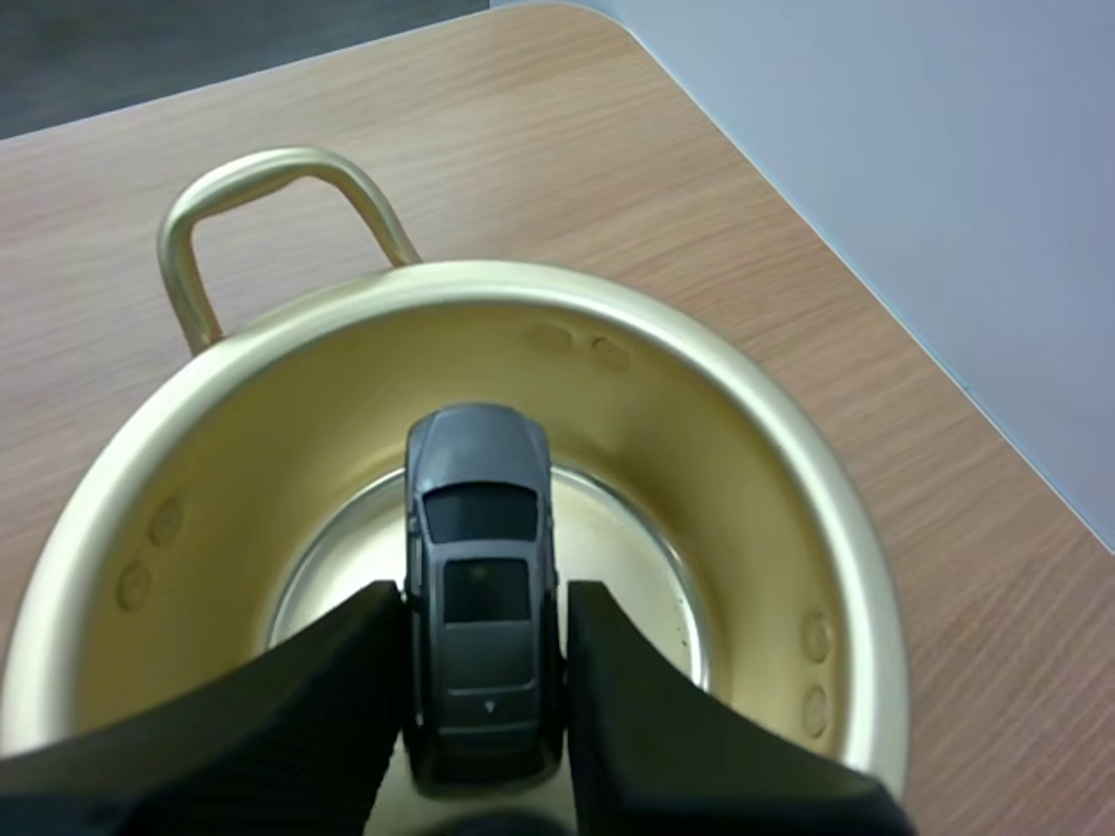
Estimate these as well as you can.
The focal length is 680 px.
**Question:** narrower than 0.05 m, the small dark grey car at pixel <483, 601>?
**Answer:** Yes.

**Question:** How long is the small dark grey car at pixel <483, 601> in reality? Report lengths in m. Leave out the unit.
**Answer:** 0.063

